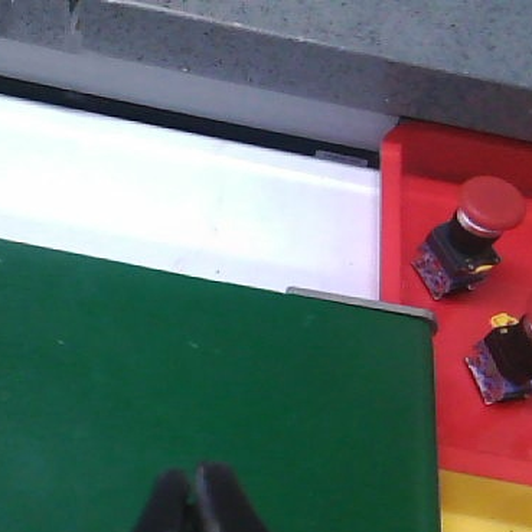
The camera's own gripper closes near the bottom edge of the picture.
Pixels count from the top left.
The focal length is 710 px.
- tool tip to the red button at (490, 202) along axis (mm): 297
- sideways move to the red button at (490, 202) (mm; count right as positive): 162
